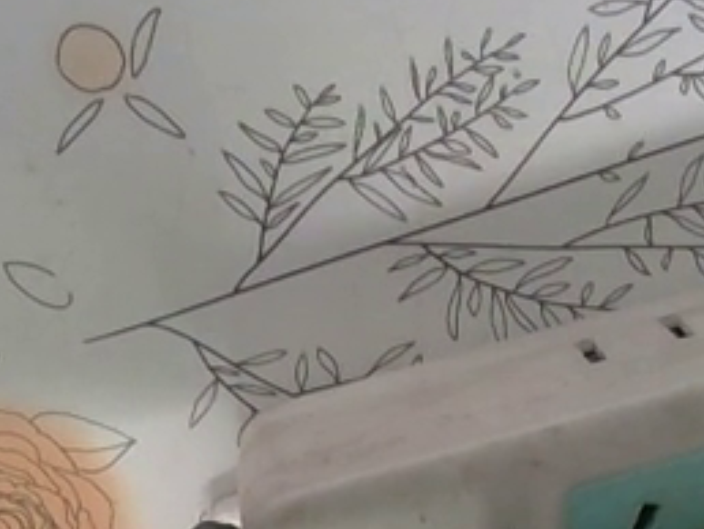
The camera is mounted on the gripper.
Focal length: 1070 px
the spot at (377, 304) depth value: 7 inches
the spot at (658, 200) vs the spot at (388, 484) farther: The spot at (658, 200)
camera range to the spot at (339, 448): 6 inches
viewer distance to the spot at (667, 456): 6 inches
